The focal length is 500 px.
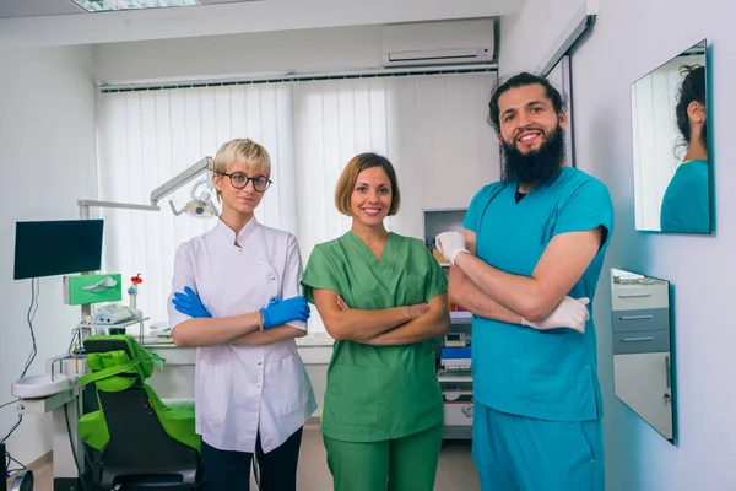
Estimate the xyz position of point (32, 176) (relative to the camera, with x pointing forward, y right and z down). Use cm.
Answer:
(300, -201, -41)

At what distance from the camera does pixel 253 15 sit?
2.57 meters

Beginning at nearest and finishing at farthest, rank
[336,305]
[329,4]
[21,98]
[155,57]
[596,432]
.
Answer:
[596,432] → [336,305] → [329,4] → [21,98] → [155,57]

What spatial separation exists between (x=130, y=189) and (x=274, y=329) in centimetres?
269

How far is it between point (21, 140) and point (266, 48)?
1.64 meters

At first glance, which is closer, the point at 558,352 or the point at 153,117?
the point at 558,352

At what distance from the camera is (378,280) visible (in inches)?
59.7

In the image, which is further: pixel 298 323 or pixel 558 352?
pixel 298 323

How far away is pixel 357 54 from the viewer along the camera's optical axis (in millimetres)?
3502

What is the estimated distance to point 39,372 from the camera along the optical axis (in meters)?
3.07

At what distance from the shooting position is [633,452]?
1.50 m

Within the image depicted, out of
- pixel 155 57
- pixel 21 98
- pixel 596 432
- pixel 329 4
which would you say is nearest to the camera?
pixel 596 432

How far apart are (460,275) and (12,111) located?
2.88 metres

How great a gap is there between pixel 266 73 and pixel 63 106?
135cm

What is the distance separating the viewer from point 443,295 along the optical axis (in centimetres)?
155

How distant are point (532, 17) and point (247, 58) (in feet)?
6.56

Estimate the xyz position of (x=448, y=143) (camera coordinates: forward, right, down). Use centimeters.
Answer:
(345, 55, -70)

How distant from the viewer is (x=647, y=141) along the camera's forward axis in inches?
50.6

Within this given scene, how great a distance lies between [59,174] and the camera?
3250mm

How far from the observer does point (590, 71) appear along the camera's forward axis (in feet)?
5.66

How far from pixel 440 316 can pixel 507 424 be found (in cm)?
35

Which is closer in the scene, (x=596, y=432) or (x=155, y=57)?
(x=596, y=432)

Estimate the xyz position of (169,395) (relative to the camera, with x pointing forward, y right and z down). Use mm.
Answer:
(3561, -1406, 1066)
